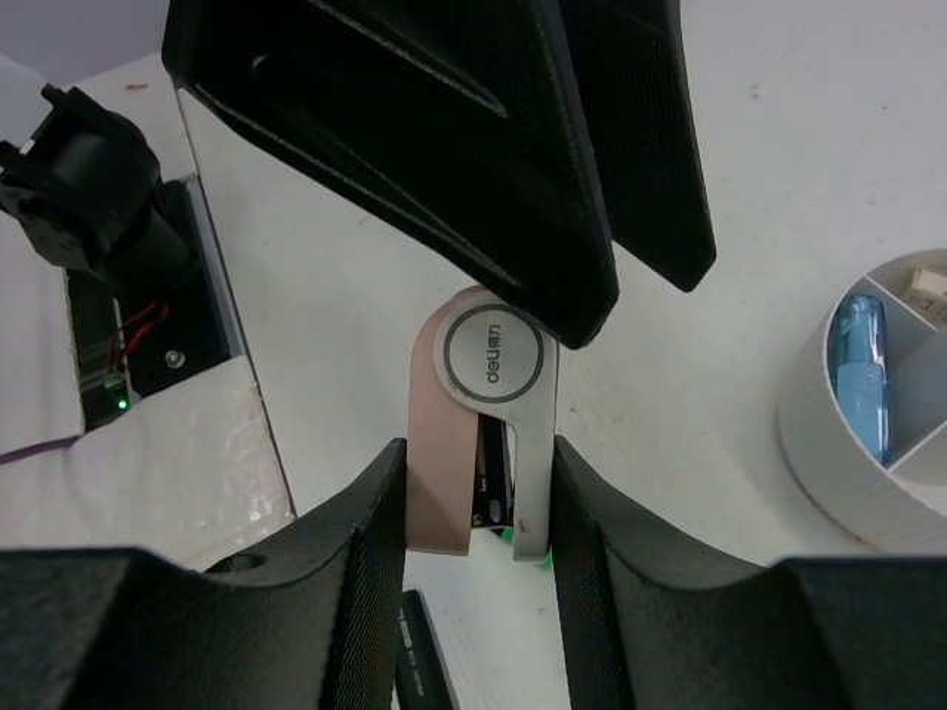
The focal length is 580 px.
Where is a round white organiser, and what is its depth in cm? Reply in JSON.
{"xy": [892, 506], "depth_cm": 26.2}
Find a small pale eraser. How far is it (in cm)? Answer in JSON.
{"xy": [925, 295], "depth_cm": 29.7}
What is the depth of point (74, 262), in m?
0.378
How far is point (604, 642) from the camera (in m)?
0.071
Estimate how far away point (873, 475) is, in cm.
25.8
